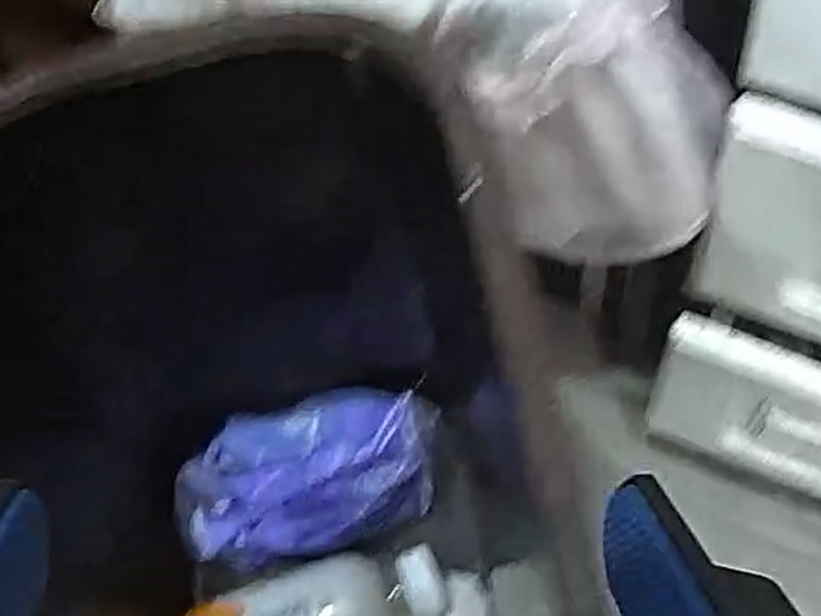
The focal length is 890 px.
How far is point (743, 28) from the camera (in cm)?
36.3
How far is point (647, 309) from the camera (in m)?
0.586
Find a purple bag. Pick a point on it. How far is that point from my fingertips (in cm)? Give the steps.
Where the fingertips would meet: at (338, 511), depth ≈ 12.9 cm
Purple bag: at (306, 473), depth ≈ 47.4 cm
Ahead = object depth - fingertip depth = 47.4 - 12.9 = 34.5 cm
Right of the fingertips ≈ -1.4 cm
Down from the fingertips ≈ 7.6 cm
Distance = √(ahead² + right² + down²) = √(34.5² + (-1.4)² + 7.6²) = 35.4 cm
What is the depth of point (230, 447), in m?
0.500
